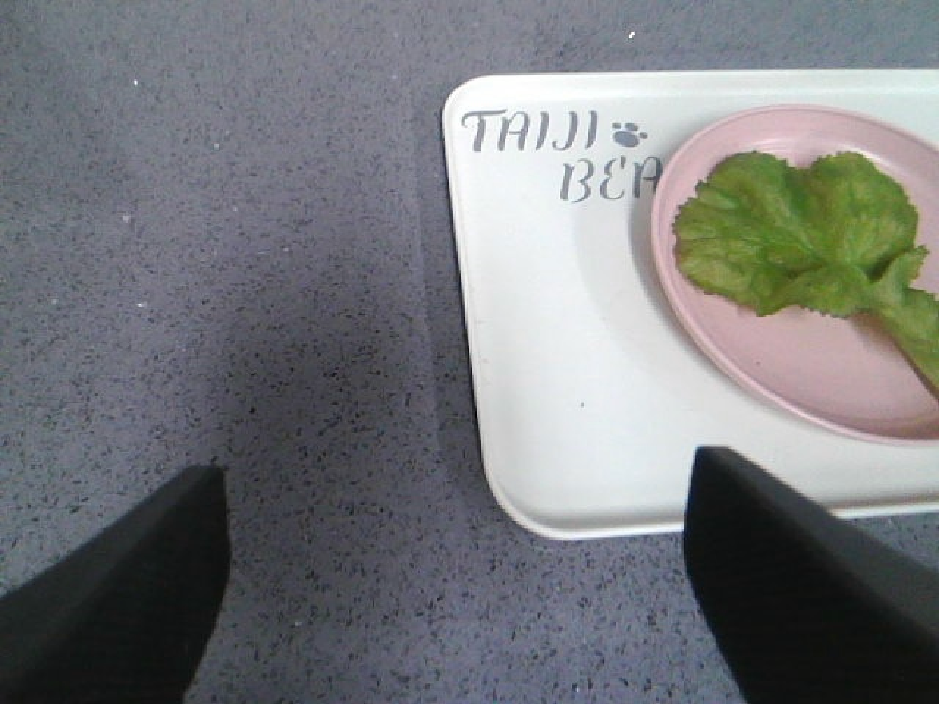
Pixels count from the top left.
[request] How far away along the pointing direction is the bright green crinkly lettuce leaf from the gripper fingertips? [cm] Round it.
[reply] 25 centimeters
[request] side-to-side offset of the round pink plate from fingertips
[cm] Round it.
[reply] 18 centimeters to the right
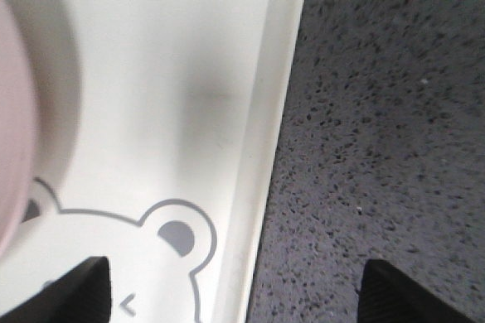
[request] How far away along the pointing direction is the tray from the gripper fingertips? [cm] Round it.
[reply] 8 centimeters
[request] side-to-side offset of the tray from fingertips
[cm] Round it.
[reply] 3 centimeters to the left
